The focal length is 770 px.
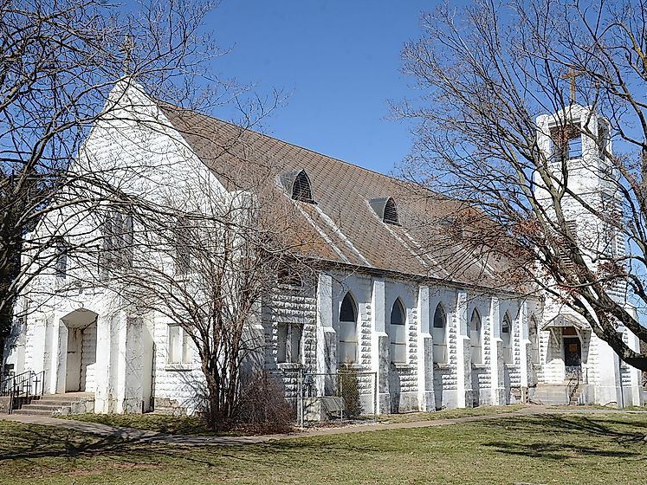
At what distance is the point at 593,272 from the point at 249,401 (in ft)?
31.7

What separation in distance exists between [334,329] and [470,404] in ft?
30.0

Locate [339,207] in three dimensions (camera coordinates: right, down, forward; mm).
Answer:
(609, -1373, 30055)

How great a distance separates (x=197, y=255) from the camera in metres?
16.2

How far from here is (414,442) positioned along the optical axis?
17.8 meters

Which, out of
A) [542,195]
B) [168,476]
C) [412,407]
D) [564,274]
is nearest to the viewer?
[168,476]

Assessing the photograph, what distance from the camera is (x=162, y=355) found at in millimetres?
24667

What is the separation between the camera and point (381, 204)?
105 ft

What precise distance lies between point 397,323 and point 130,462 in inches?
622

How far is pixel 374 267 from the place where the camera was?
26707 millimetres

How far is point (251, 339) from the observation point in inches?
868

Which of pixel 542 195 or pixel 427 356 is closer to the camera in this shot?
pixel 427 356

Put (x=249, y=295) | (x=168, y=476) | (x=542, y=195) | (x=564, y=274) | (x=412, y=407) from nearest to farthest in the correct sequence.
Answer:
(x=168, y=476), (x=564, y=274), (x=249, y=295), (x=412, y=407), (x=542, y=195)

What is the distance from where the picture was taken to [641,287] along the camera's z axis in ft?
56.9

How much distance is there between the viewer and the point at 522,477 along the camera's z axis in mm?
12448

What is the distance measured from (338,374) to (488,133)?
31.9 feet

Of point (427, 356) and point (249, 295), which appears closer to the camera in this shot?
point (249, 295)

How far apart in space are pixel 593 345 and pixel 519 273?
18.7 metres

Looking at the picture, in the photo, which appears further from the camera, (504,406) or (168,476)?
(504,406)

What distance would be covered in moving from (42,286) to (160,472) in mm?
16845

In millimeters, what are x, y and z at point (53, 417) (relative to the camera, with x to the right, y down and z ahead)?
(-8274, 5370, 23417)

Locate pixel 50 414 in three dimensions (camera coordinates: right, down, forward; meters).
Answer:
(-8.63, 5.44, 24.19)

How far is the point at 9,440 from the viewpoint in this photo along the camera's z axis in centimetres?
1741
